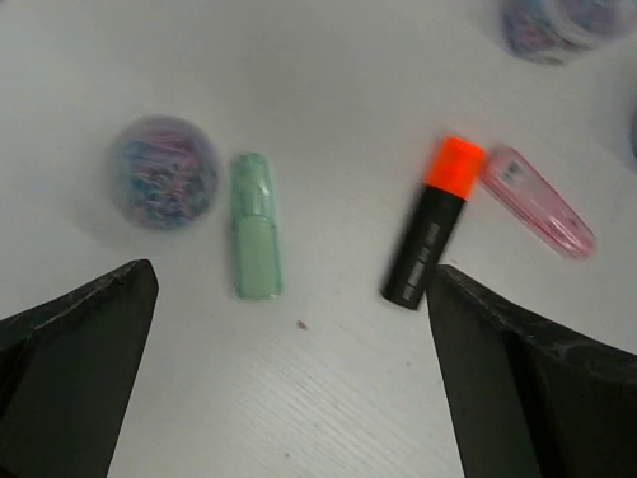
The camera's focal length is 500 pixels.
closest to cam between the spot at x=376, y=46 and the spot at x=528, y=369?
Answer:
spot at x=528, y=369
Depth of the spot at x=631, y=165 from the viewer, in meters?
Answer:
0.322
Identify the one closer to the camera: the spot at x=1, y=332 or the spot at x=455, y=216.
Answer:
spot at x=1, y=332
